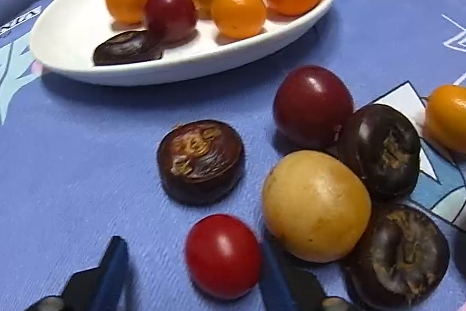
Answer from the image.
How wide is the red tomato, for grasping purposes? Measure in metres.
About 0.026 m.
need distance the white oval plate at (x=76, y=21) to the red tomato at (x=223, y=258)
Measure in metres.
About 0.256 m.
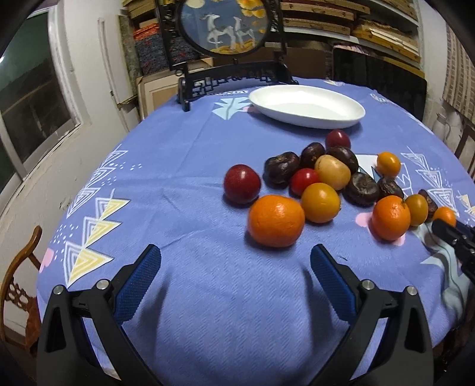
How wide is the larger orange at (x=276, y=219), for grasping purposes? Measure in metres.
About 0.043 m.
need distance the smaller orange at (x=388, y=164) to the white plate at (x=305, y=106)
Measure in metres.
About 0.259 m.
